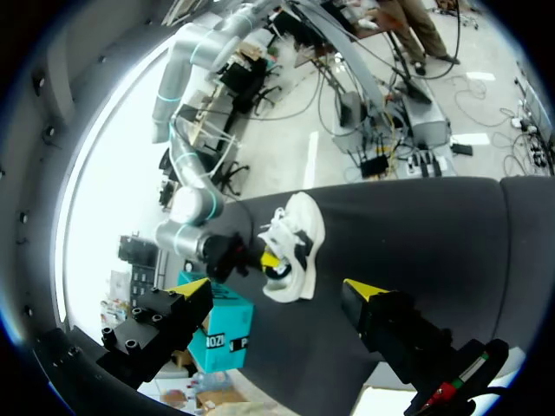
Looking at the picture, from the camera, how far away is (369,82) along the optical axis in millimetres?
691

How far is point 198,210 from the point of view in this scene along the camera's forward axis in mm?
473

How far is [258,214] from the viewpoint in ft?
2.23

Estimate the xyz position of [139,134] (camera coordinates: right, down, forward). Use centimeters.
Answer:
(-240.1, -135.0, 227.6)

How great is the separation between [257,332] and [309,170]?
1.41m

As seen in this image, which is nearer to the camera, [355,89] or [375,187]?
[375,187]

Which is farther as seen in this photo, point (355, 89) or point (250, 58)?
point (250, 58)

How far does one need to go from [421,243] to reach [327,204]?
0.27 metres

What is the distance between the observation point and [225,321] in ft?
1.55

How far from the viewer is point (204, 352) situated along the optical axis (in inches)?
20.55

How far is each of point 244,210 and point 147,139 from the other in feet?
9.75

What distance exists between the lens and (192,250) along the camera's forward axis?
420 millimetres

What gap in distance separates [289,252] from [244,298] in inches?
13.13

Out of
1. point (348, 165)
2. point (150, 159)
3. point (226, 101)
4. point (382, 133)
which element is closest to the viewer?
point (382, 133)

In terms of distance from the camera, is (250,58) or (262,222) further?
(250,58)

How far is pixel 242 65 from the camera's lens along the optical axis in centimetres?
257.8

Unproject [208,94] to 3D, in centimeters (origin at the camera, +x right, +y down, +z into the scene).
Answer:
(-150.2, -255.0, 315.7)

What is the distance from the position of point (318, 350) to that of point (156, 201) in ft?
10.22

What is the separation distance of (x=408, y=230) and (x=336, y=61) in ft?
9.21

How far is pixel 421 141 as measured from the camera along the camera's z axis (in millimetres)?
787

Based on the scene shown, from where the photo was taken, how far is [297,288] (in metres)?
0.40

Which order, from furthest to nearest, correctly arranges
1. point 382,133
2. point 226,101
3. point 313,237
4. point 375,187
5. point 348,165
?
point 226,101
point 348,165
point 382,133
point 313,237
point 375,187

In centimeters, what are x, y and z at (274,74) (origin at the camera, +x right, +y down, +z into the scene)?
(-7.6, -289.5, 302.4)
